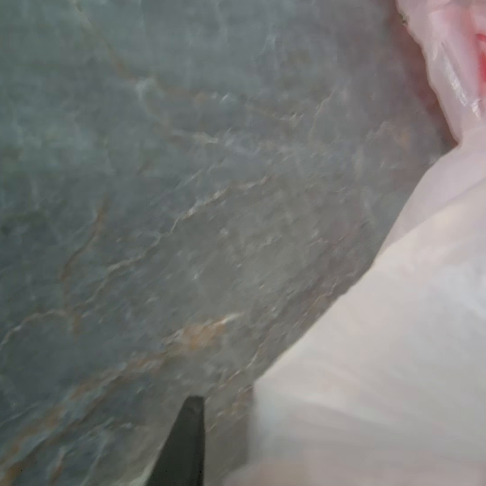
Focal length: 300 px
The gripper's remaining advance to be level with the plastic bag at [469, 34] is 0.242 metres.
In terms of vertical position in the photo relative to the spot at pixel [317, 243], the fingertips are further down.
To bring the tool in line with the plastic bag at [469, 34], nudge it right.
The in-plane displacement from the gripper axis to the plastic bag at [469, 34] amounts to 0.212 metres to the right and 0.121 metres up.
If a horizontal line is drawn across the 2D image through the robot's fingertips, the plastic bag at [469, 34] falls above it.
